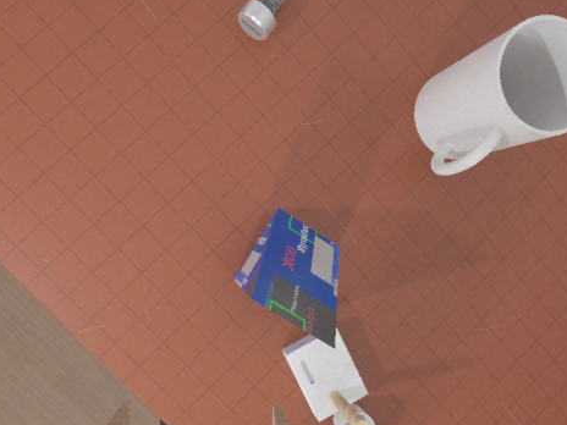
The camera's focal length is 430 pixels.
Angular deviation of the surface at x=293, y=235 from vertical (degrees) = 36
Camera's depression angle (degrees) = 77
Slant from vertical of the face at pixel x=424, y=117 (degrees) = 0
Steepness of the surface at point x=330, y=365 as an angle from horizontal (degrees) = 0
